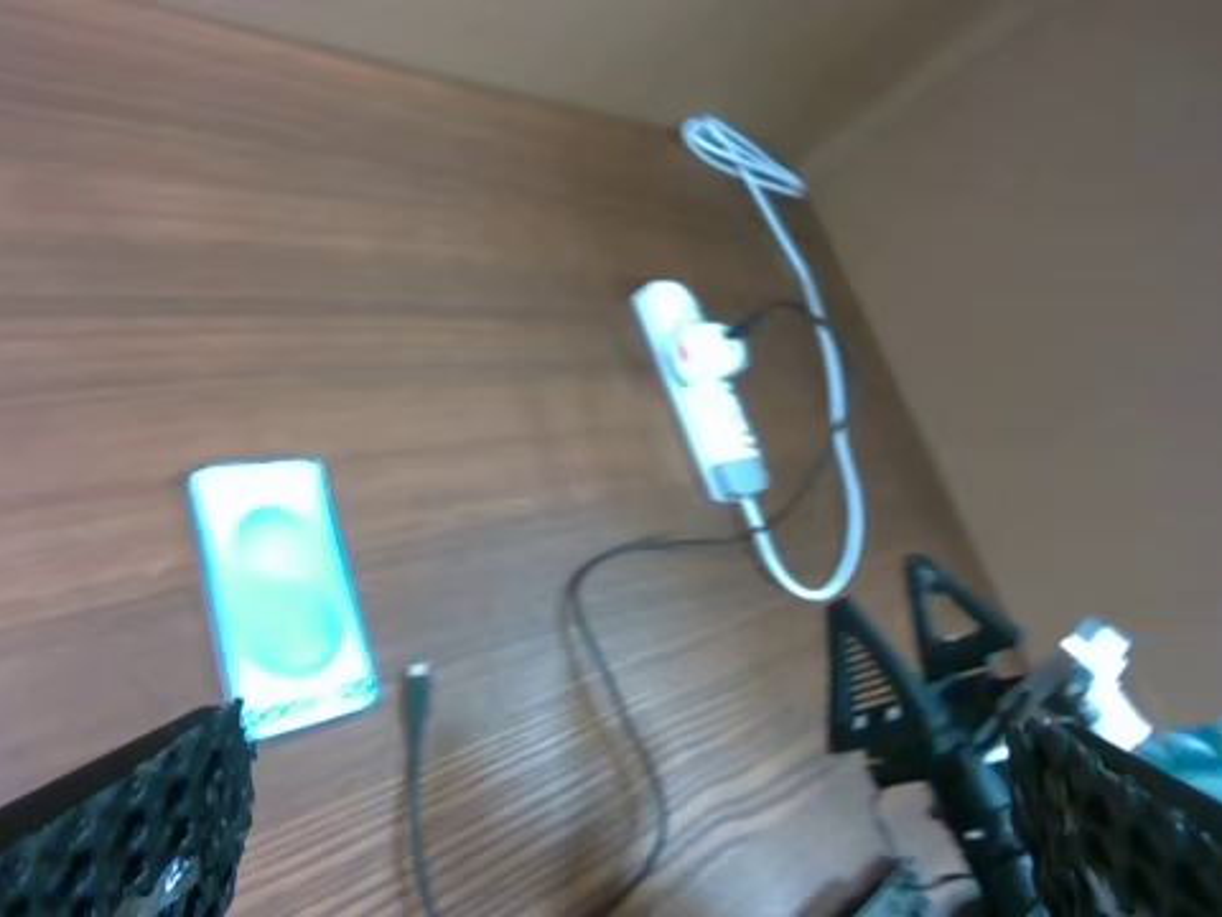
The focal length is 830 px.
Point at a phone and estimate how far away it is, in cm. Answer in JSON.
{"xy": [281, 597], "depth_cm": 43.3}
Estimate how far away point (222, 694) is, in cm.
40.2
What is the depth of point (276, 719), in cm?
40.9
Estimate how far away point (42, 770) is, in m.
0.346
